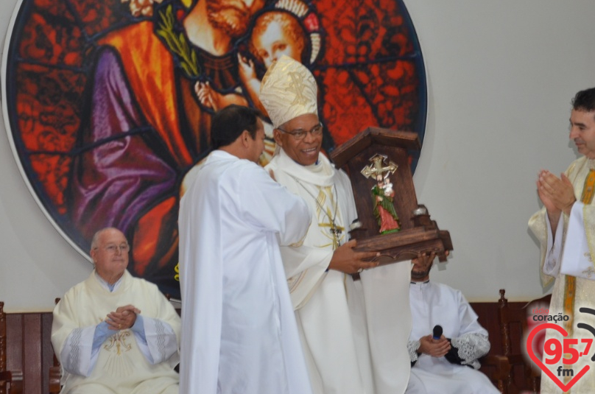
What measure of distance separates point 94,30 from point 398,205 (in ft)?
10.3

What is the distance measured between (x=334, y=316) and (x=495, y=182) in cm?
323

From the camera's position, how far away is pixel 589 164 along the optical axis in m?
4.84

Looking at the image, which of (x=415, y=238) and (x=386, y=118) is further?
(x=386, y=118)

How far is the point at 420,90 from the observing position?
23.8 ft

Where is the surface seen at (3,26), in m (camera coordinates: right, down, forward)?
(-2.29, -1.33, 6.43)

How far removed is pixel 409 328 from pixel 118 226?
261 cm

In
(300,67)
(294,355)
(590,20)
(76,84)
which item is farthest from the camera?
(590,20)

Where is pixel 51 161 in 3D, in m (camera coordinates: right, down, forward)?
(-1.89, -0.27, 6.36)

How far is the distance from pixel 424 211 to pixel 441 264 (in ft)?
9.33

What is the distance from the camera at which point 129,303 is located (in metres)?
5.99

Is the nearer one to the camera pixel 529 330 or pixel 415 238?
pixel 415 238

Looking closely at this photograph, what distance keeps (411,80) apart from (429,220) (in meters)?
2.94

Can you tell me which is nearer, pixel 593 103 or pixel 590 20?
pixel 593 103

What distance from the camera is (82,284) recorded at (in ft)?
19.8

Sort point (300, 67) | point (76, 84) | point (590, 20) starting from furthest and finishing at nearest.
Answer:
point (590, 20), point (76, 84), point (300, 67)

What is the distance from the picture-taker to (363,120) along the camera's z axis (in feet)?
23.5

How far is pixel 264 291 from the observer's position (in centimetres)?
427

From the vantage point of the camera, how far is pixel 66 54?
21.3 ft

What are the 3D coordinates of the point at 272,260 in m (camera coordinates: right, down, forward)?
(-0.13, 0.33, 4.35)

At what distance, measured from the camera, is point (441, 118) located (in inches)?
292

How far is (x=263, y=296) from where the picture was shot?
14.0 ft

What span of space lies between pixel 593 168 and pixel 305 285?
1.79m
